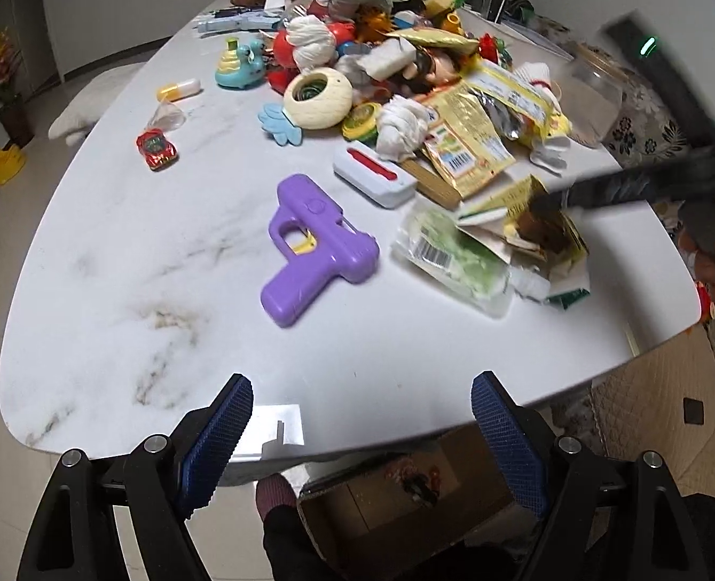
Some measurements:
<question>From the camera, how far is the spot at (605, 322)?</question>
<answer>About 0.226 m.</answer>
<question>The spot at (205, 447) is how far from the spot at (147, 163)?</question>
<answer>0.283 m</answer>
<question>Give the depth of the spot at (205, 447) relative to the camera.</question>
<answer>It's about 0.078 m away.</answer>
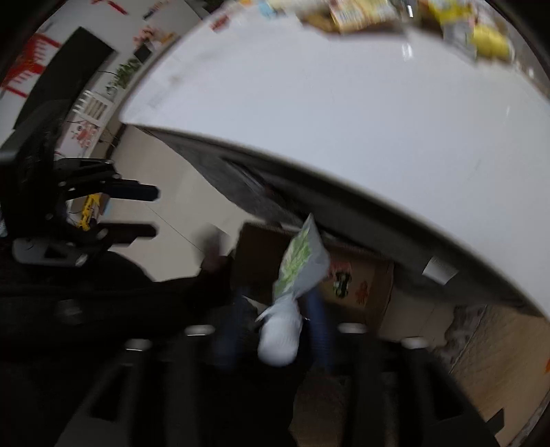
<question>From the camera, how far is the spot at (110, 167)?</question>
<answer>About 0.146 m.</answer>
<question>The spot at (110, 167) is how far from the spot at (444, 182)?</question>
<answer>0.274 m</answer>
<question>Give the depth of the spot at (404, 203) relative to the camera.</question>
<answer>It's about 0.111 m away.</answer>
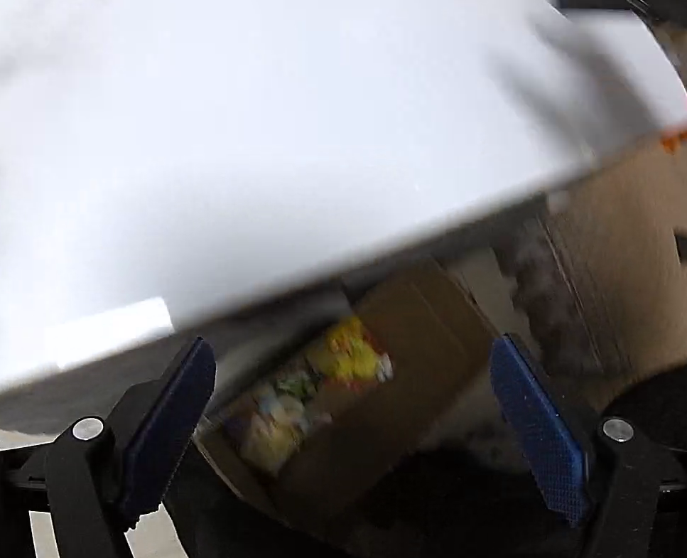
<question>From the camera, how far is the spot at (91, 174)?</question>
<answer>About 0.152 m.</answer>
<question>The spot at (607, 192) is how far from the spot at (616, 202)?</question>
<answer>0.029 m</answer>
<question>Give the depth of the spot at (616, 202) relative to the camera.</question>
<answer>It's about 0.788 m away.</answer>
